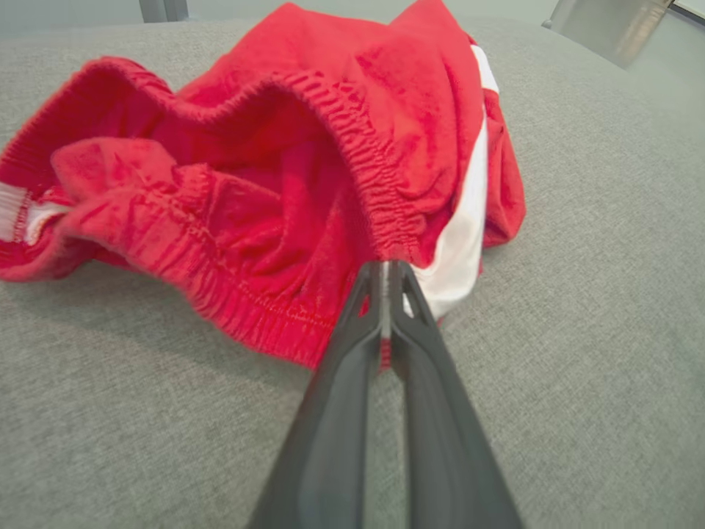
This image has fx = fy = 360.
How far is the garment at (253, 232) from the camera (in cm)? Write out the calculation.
Physical size ≈ 10.8 cm
Edges: (206, 72), (290, 359)
Size in the image = sqrt((290 - 206)^2 + (359 - 72)^2) = 299 px
Depth = focal length * physical size / size in the image = 360 * 10.8 / 299 = 13.0 cm
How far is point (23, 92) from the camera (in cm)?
18.6
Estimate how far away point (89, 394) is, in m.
0.109
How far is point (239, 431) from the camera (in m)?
0.114
